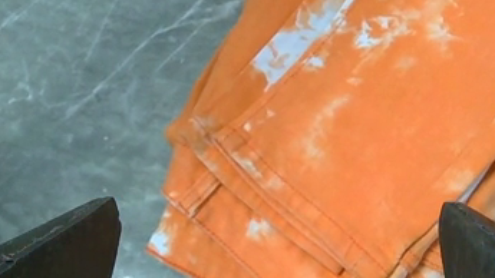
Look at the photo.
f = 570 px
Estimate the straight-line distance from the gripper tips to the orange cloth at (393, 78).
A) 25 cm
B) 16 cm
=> A)
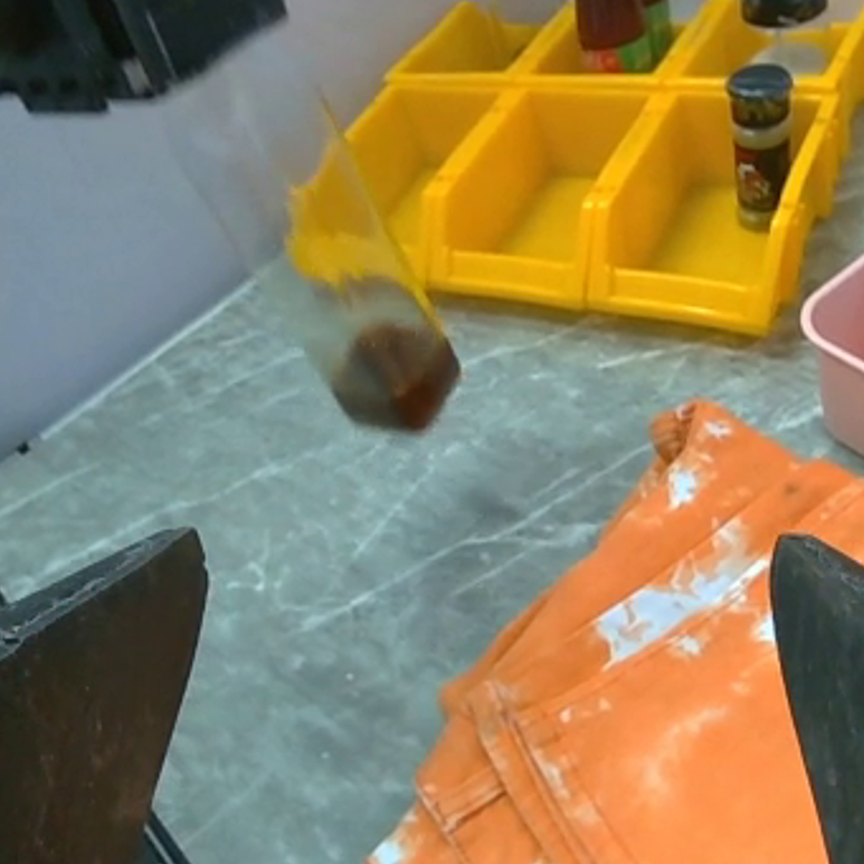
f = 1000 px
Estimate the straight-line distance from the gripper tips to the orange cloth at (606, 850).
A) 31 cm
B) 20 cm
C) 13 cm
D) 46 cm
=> A)
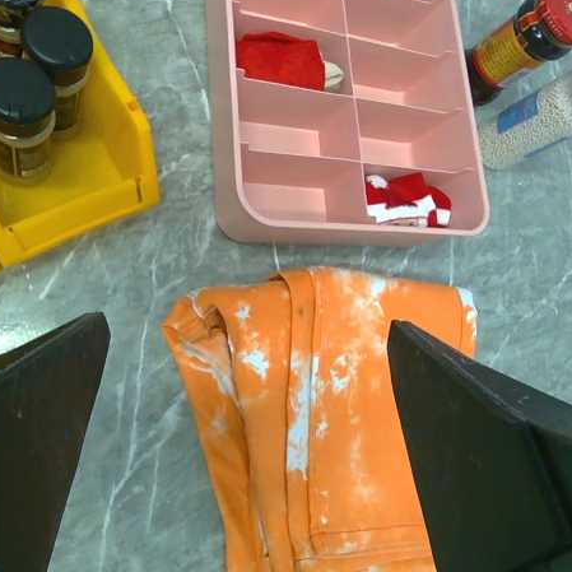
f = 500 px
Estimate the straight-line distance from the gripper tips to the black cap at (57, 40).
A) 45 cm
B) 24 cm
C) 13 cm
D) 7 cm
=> B)
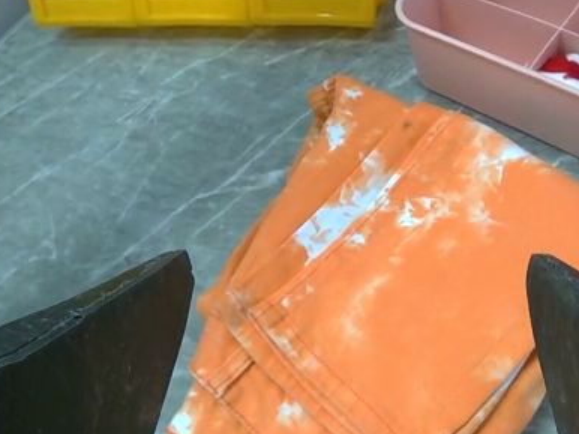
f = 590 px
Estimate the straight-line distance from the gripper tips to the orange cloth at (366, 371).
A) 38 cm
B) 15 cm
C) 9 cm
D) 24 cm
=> D)
